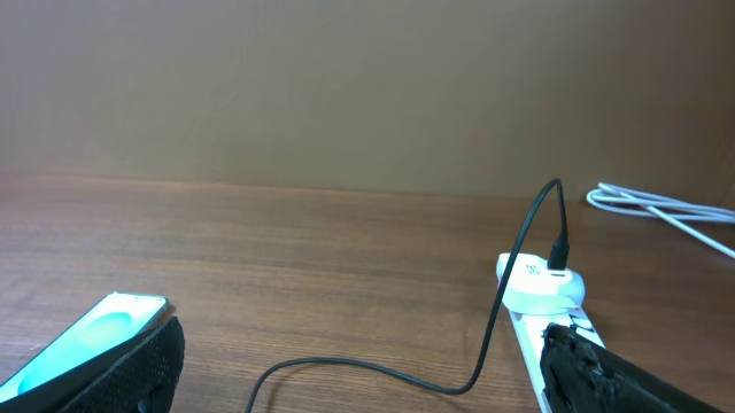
the phone located at x=121, y=316 horizontal side vs hand	left
jaw tips to the phone located at x=121, y=316 forward along the gripper's pointing direction (m)	0.200
